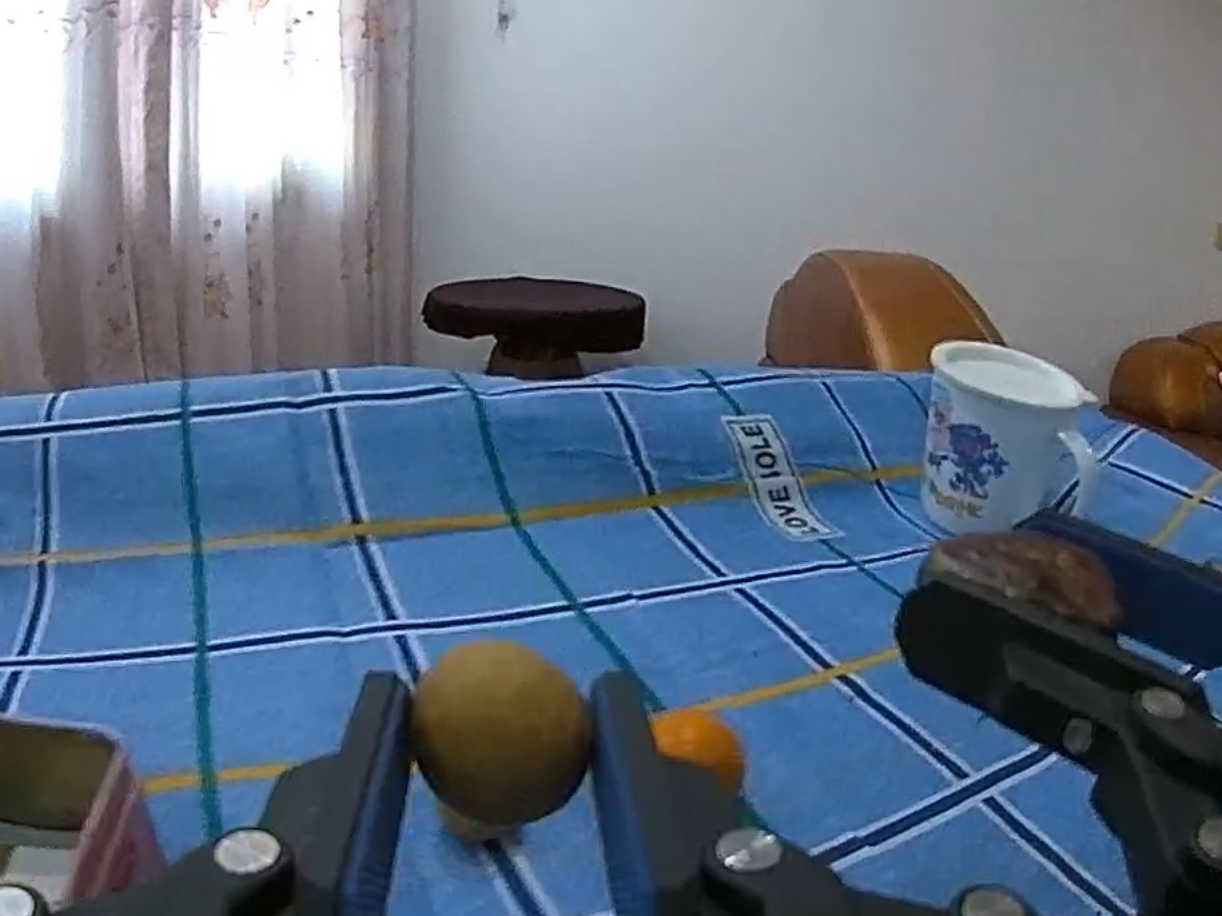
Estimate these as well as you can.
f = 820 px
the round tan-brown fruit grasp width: 1.0 inches
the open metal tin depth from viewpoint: 7.3 inches
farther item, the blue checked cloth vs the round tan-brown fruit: the blue checked cloth
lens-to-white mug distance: 15.2 inches
